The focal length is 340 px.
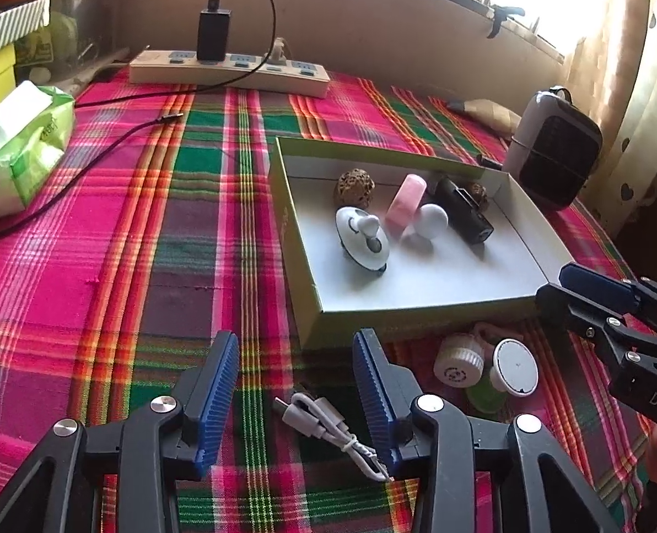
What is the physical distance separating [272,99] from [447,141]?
9.22 inches

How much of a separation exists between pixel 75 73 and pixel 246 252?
1.367 ft

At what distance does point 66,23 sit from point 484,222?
0.54 meters

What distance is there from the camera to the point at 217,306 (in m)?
0.17

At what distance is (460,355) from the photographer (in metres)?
0.16

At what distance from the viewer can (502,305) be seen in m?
0.18

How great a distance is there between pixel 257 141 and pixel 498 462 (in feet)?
0.95

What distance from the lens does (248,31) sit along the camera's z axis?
1.525 feet

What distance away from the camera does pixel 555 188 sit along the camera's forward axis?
0.34m

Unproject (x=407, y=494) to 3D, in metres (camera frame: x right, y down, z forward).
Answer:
(0.040, 0.106, 0.130)

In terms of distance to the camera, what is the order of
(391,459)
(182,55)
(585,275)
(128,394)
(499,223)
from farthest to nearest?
1. (182,55)
2. (499,223)
3. (585,275)
4. (128,394)
5. (391,459)

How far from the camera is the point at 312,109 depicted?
361 millimetres

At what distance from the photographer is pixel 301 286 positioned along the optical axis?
0.17m

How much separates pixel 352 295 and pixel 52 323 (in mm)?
168

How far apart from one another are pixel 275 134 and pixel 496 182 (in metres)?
0.23

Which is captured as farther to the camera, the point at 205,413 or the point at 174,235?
the point at 174,235

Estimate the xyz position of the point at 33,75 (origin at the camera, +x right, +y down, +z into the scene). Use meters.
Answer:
(-0.396, -0.261, 0.273)

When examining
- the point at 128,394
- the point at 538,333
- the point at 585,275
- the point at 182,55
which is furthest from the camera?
the point at 182,55

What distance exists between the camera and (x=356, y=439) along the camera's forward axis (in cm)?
13.1

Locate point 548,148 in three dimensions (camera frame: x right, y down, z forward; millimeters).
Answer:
(255, -129, 313)

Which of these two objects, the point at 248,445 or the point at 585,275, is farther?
the point at 585,275

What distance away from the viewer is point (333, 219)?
0.23m

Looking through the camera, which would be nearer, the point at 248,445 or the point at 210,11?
the point at 248,445
